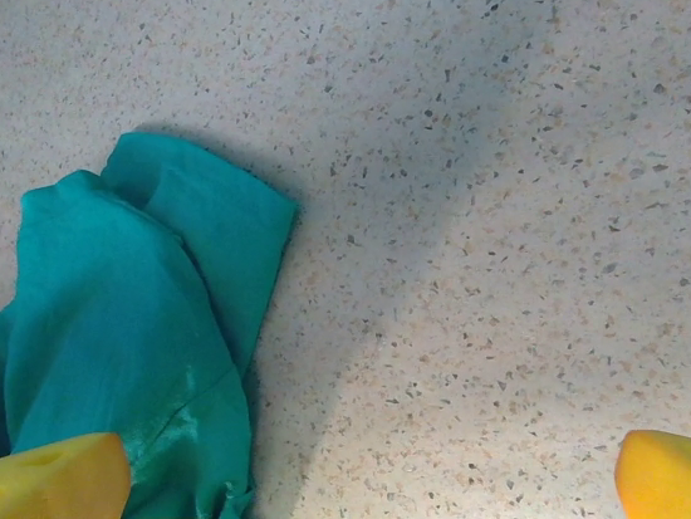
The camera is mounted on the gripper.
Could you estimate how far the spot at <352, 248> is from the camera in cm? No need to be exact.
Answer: Approx. 21 centimeters
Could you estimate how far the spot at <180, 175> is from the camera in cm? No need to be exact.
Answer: Approx. 24 centimeters
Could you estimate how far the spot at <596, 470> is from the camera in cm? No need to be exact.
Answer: Approx. 15 centimeters
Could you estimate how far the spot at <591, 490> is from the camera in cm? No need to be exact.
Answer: Approx. 15 centimeters
